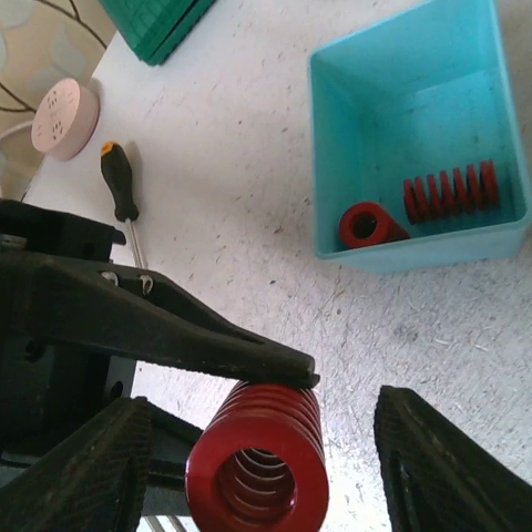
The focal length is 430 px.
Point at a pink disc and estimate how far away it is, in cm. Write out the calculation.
Position in the image: (64, 118)
Edges: (49, 155), (81, 86)
Size in the image = √((81 − 49)² + (155 − 86)²) = 76 px
Actual size ≈ 9.4 cm
Distance from the camera = focal length × actual size ÷ size in the image = 430 × 9.4 ÷ 76 = 53.2 cm
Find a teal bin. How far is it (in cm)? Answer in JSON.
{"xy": [399, 67], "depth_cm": 28.5}
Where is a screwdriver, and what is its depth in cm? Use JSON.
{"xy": [121, 184], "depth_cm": 44.5}
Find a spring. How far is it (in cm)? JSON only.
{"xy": [258, 471], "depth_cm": 9.7}
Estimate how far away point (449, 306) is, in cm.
26.4
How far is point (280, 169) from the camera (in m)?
0.356
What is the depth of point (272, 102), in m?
0.379
